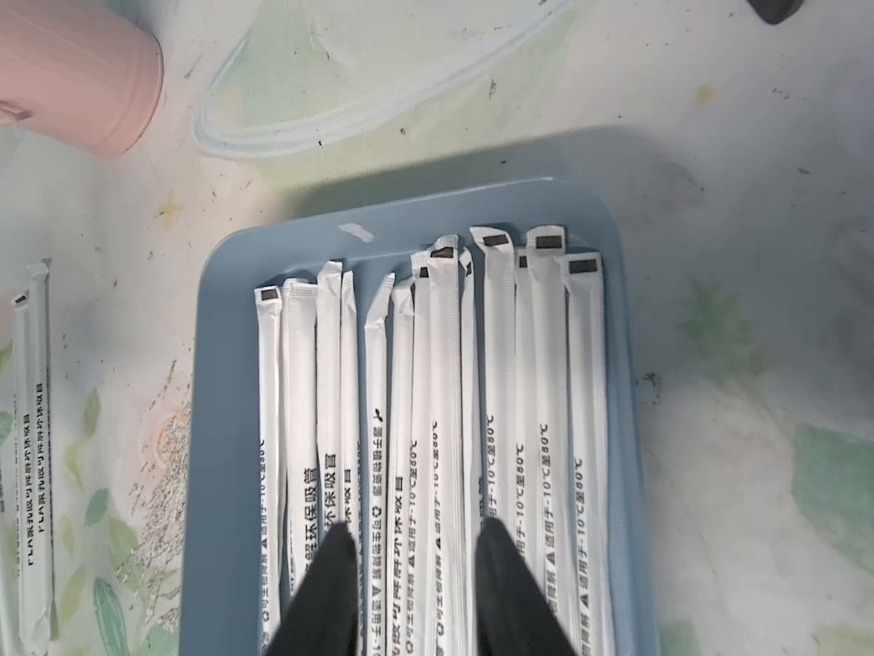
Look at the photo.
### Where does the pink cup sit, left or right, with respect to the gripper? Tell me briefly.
Hmm, left.

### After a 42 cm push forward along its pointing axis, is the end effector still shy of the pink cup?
Nope

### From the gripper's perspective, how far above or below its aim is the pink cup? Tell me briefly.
Approximately 6.1 cm up.

